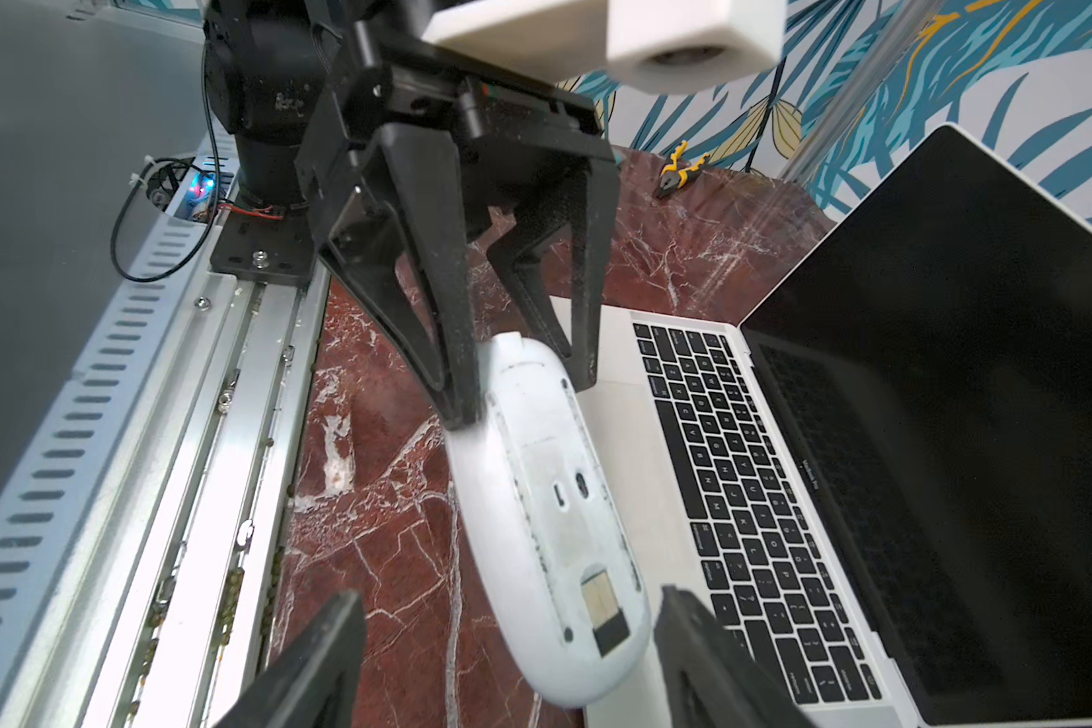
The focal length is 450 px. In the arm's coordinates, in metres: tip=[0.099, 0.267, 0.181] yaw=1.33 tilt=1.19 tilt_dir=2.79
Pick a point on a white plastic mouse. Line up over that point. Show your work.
White plastic mouse: pixel (550, 549)
Where the gripper would land: (416, 701)
Gap right in the picture ≈ 0.016 m
Gap up in the picture ≈ 0.022 m
Picture right, in the arm's axes = (cos(yaw), sin(yaw)) = (cos(1.33), sin(1.33)) = (0.238, 0.971)
Picture up, in the arm's axes = (-sin(yaw), cos(yaw)) = (-0.971, 0.238)
Move = gap right × picture right + gap up × picture up = 0.016 × (0.238, 0.971) + 0.022 × (-0.971, 0.238) = (-0.018, 0.021) m
New position = tip + move = (0.099, 0.267) + (-0.018, 0.021) = (0.081, 0.288) m
Length of the move = √((-0.018)² + 0.021²) = 0.028 m
Lined up before the move (within 0.02 m)? 0.028 ≥ 0.02, so no
